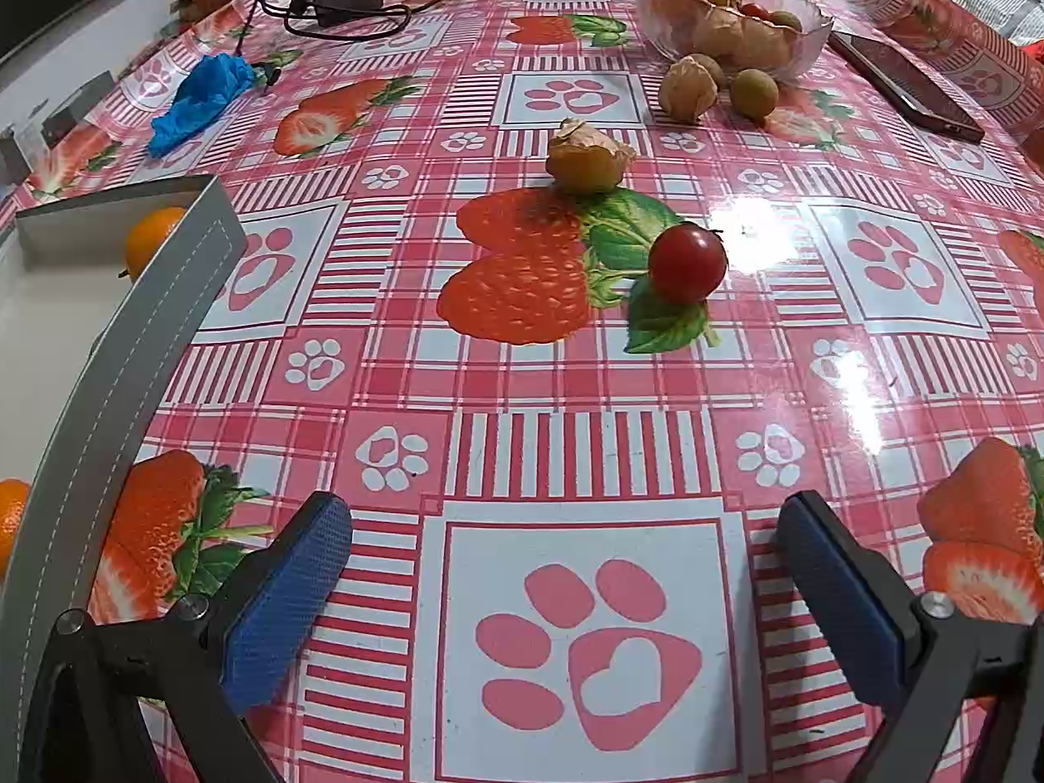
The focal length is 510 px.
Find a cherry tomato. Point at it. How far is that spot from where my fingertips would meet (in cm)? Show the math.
Where the fingertips would meet: at (562, 484), depth ≈ 13.1 cm
Cherry tomato: at (688, 260), depth ≈ 14.0 cm
Ahead = object depth − fingertip depth = 14.0 − 13.1 = 0.9 cm
Right of the fingertips ≈ 3.6 cm
Down from the fingertips ≈ -6.1 cm
Distance = √(ahead² + right² + down²) = √(0.9² + 3.6² + (-6.1)²) = 7.1 cm
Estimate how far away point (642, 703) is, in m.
0.087
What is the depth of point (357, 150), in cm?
20.9
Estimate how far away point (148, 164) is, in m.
0.233
